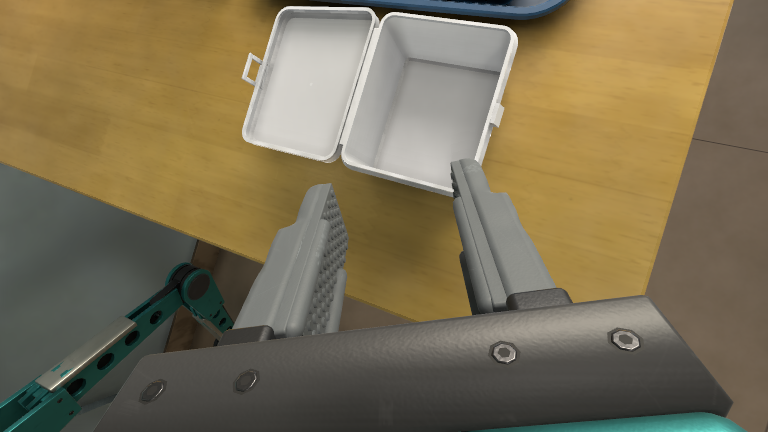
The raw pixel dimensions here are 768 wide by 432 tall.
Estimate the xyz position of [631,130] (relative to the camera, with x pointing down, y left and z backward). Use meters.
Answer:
(-0.056, -0.161, -0.243)

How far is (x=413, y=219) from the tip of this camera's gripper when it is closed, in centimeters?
12.7

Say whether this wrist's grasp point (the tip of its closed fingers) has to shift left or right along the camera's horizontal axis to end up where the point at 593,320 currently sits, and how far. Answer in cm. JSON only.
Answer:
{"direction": "right", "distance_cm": 2.9}

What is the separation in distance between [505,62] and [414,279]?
155 millimetres

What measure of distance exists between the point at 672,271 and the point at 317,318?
102.4 cm

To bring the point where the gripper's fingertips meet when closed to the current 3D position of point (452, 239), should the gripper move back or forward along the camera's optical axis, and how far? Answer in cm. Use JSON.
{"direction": "forward", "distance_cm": 11.6}

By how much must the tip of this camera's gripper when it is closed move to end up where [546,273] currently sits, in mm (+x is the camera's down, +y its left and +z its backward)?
(19, -31, 70)

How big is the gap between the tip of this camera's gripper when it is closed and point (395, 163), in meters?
0.135

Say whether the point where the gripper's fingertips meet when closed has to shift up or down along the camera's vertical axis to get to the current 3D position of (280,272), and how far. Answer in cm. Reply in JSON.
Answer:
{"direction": "down", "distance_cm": 2.1}

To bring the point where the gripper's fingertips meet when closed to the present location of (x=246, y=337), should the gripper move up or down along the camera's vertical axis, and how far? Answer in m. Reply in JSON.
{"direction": "down", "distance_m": 0.033}

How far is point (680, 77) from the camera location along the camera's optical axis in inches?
9.35

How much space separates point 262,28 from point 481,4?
7.55 inches

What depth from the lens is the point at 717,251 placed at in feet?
2.759

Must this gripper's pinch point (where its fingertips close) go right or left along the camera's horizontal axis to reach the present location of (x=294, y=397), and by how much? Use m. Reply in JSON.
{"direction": "left", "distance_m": 0.019}

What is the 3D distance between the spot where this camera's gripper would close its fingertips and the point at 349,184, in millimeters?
148

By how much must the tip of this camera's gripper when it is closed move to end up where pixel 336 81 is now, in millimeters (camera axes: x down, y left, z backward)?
(-88, 38, -108)

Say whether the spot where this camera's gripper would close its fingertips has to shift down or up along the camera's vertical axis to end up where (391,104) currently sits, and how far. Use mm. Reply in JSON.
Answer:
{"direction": "up", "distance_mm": 80}

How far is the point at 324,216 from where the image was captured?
0.131m

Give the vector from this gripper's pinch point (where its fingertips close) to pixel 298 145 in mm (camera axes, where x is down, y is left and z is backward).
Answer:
(-45, 66, -115)

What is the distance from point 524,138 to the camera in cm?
26.1
